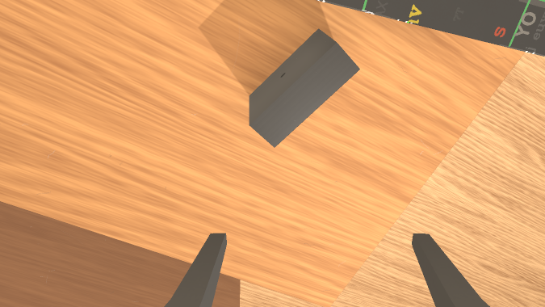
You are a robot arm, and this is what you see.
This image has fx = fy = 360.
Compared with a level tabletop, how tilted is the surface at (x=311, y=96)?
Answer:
0°
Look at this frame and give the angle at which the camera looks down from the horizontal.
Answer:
63°
